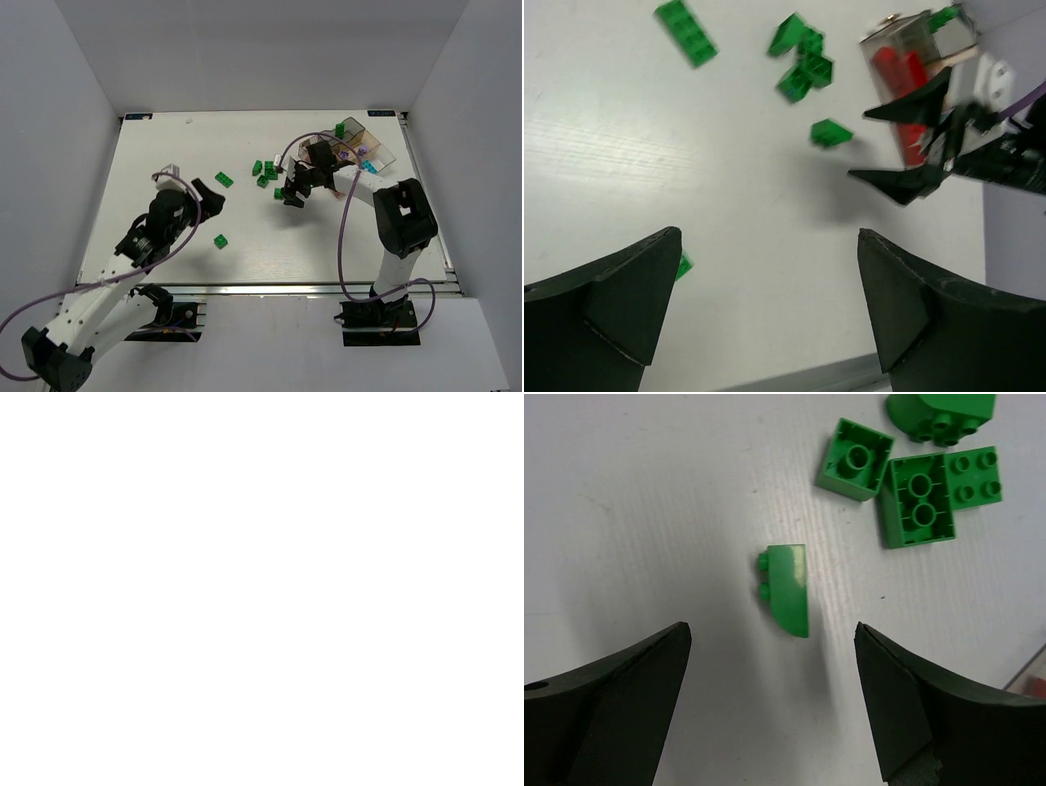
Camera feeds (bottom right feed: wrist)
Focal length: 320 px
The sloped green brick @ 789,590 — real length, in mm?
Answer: Around 42 mm.
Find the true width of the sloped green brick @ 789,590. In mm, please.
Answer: Around 25 mm.
